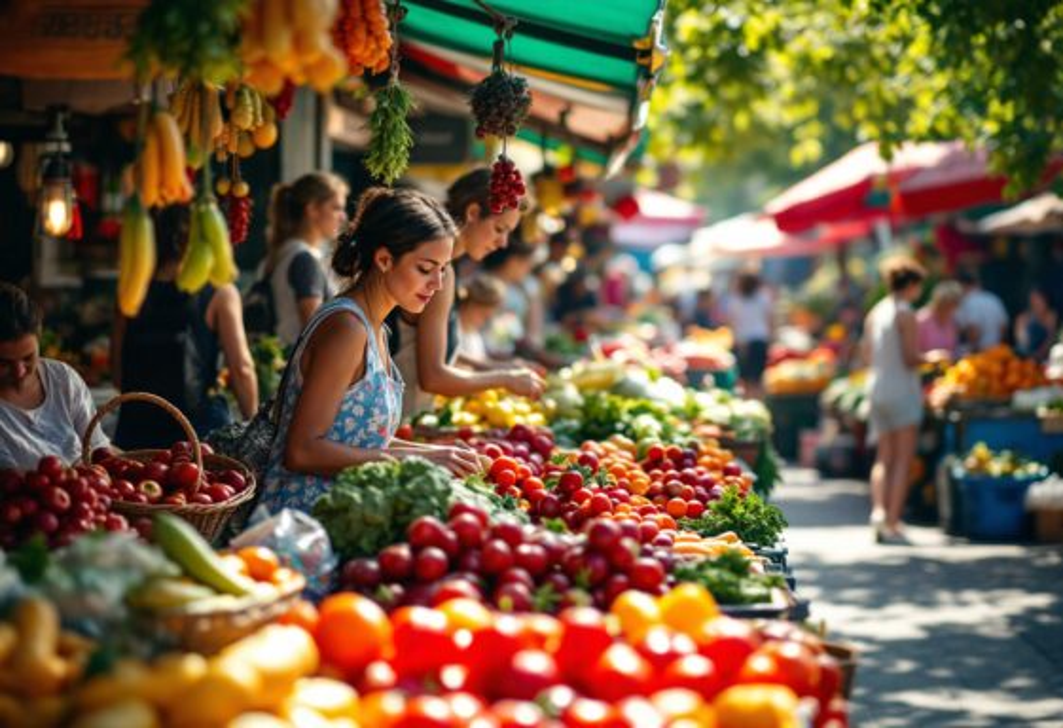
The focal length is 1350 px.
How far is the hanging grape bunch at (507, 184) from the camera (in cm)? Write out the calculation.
Endpoints: (504, 154), (499, 213)
True span ≈ 25.2 cm
Apparent span = sqrt((504 - 499)^2 + (213 - 154)^2) = 59 px
Depth = focal length * true span / apparent span = 1350 * 25.2 / 59 = 576.6 cm
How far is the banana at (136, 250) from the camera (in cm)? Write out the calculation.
Endpoints: (136, 197), (133, 316)
True span ≈ 28.4 cm
Apparent span = sqrt((136 - 133)^2 + (316 - 197)^2) = 119 px
Depth = focal length * true span / apparent span = 1350 * 28.4 / 119 = 322.2 cm
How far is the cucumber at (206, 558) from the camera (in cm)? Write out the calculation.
Endpoints: (155, 514), (242, 596)
True span ≈ 26.9 cm
Apparent span = sqrt((242 - 155)^2 + (596 - 514)^2) = 120 px
Depth = focal length * true span / apparent span = 1350 * 26.9 / 120 = 302.6 cm
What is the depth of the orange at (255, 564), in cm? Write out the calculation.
Endpoints: (240, 559), (279, 559)
True span ≈ 9.4 cm
Apparent span = 279 - 240 = 39 px
Depth = focal length * true span / apparent span = 1350 * 9.4 / 39 = 325.4 cm
